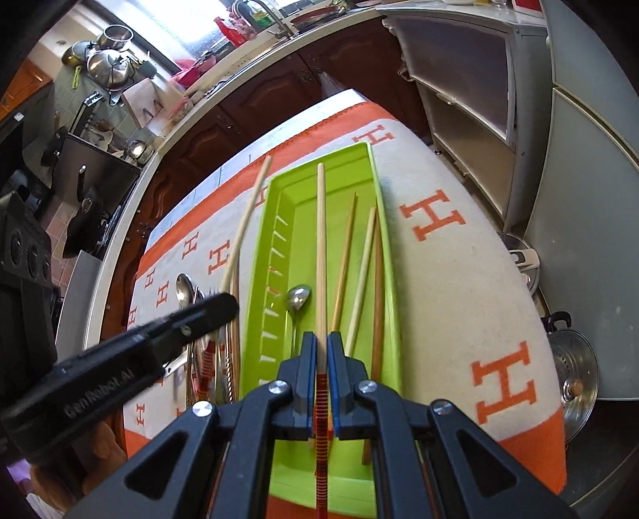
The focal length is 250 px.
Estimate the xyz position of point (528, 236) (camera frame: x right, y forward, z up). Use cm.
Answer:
(64.2, 54.2, 12.0)

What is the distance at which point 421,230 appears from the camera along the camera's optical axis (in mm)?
196

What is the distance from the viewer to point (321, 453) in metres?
0.093

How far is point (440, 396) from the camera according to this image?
0.456 ft

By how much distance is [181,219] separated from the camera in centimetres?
48.2

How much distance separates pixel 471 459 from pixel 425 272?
0.497 feet

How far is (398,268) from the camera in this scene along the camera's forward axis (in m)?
0.194

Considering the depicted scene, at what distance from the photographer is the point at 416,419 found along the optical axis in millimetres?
65

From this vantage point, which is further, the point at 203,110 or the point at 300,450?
the point at 203,110

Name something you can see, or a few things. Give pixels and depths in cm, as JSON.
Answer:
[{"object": "small steel spoon", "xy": [298, 300], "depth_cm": 22.1}]

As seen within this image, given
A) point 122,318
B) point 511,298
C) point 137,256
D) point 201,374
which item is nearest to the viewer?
point 511,298

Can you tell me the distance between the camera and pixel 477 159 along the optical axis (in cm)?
64.4

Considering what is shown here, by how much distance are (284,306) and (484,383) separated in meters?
0.182

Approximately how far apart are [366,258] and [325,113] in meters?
0.328

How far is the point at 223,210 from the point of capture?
0.381 metres

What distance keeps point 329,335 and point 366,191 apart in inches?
6.99

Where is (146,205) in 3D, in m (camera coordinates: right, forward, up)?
(-0.640, 0.704, 0.257)

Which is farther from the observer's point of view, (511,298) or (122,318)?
(122,318)
